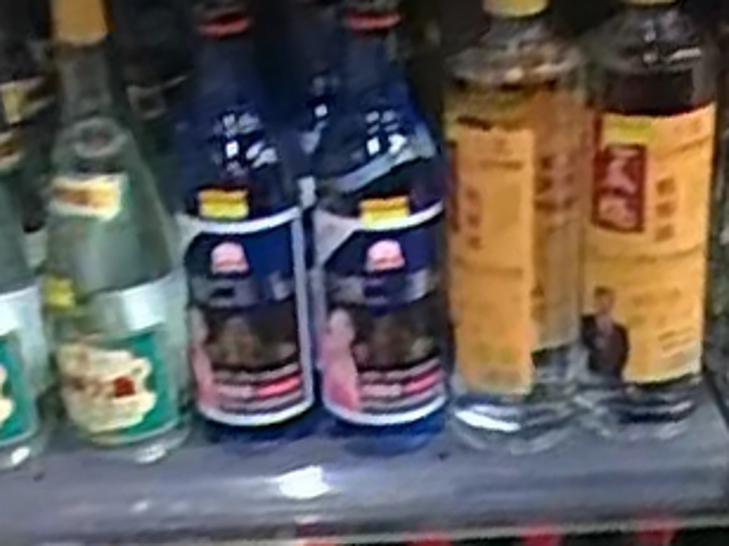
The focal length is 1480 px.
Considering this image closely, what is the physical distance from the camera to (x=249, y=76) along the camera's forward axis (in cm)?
71.5

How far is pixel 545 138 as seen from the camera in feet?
2.360

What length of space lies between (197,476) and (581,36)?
0.970 feet

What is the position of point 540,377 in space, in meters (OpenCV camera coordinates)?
(0.092, 0.055, 0.782)

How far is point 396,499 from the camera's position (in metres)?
0.784

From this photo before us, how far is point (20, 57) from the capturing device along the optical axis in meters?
0.891

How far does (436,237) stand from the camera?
732mm

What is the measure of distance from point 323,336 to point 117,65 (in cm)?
22.9

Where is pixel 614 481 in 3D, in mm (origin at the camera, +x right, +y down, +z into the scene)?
(132, 111, 787)

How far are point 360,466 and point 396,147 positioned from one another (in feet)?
0.545

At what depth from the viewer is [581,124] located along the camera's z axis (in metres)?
0.729

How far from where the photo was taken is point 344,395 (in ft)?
2.528

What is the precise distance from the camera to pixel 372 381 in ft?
2.487

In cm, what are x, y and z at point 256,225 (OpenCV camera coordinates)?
(-5.3, -2.2, 71.9)

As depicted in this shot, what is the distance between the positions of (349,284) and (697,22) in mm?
203

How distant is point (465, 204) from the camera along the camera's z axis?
28.23 inches

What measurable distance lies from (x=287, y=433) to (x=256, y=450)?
0.019 metres
